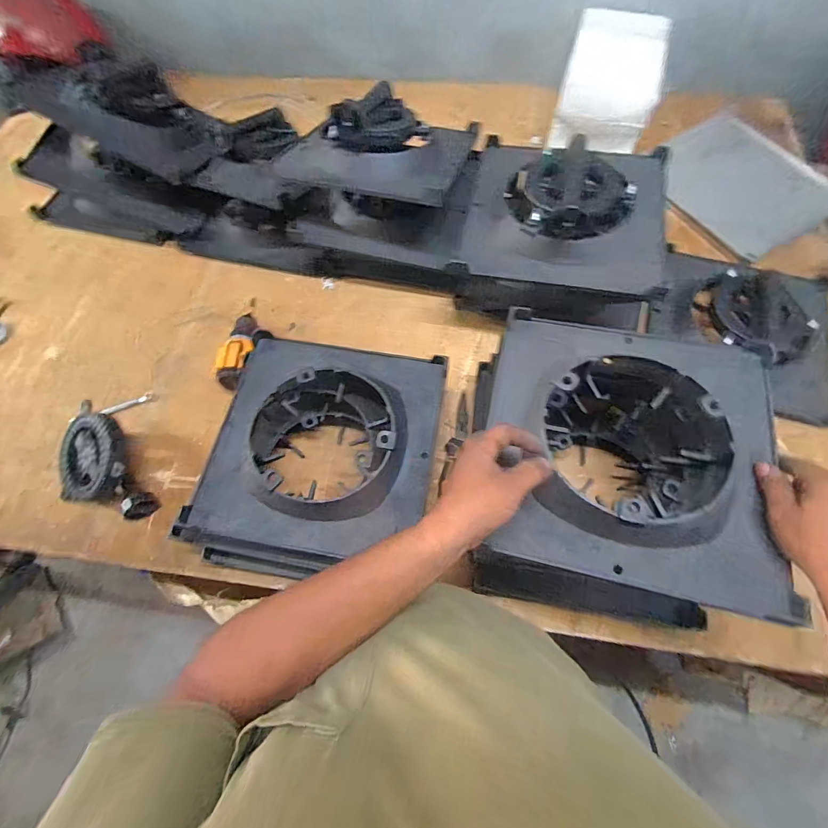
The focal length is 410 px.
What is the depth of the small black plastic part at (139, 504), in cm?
61.3
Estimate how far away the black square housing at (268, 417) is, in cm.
58.3
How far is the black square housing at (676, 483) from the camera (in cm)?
47.8
